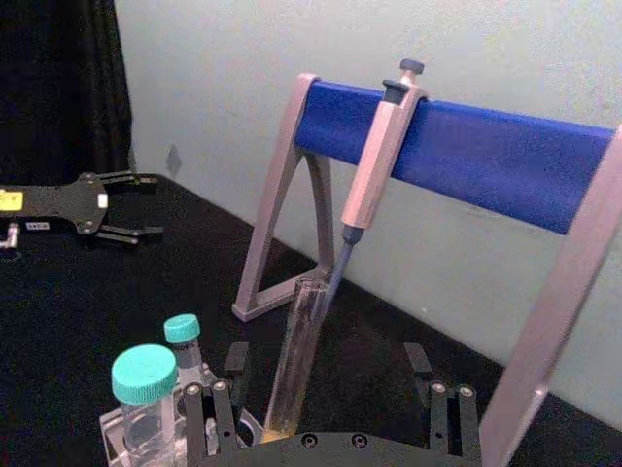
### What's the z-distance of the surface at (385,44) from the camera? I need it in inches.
Close to 17.2 inches.

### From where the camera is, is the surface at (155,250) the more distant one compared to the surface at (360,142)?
yes

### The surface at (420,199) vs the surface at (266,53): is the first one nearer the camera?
yes

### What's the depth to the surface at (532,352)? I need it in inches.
It's about 9.9 inches away.

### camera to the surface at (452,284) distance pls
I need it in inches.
Approximately 17.7 inches.

